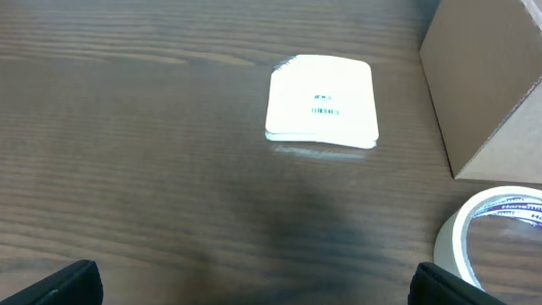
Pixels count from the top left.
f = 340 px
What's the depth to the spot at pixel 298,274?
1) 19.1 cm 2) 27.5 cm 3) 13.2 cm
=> 1)
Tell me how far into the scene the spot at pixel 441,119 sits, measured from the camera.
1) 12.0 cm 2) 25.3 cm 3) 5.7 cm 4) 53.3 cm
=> 2)
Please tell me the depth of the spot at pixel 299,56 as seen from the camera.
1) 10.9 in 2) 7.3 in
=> 1)
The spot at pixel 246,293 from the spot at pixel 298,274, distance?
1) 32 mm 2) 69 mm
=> 1)
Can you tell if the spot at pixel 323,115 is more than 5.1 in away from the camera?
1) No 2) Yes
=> 2)
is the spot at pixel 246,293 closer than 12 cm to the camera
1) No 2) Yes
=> 1)
